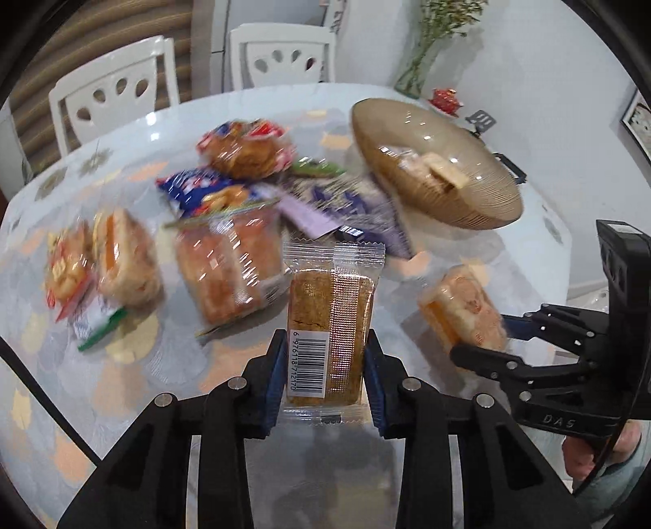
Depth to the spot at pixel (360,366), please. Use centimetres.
10.5 centimeters

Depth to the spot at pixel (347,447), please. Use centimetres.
14.4 centimeters

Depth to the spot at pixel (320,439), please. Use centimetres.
14.5 centimeters

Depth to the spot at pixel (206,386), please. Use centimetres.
14.9 centimeters

